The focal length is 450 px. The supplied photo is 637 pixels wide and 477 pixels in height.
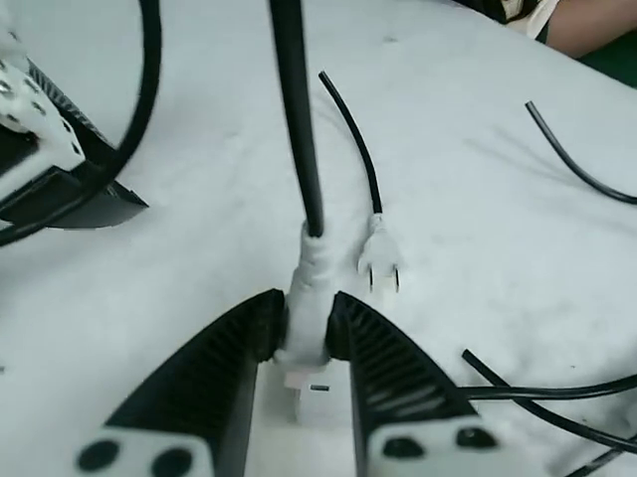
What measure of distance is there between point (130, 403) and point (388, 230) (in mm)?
189

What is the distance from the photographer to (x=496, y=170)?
0.975 feet

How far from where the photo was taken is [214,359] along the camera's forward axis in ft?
0.333

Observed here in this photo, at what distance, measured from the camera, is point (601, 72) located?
1.335 ft

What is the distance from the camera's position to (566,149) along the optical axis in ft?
1.037

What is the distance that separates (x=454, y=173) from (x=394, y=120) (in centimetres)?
6.4

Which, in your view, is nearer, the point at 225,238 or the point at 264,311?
the point at 264,311

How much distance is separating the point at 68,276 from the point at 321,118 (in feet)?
0.622

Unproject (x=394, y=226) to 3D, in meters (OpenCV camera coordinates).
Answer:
(0.038, -0.007, 0.258)

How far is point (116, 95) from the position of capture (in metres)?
0.319

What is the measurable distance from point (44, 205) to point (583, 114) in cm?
36.1

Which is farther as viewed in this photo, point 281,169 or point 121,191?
point 281,169

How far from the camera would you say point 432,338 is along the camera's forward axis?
21.3 cm

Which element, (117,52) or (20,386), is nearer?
(20,386)

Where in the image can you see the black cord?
(294, 110)

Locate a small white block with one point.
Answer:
[320,389]

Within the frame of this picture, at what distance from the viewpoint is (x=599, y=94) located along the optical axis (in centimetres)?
36.7

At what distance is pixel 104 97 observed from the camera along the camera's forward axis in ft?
1.037

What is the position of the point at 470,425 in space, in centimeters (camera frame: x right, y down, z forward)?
(2.5, 3.3, 8.0)
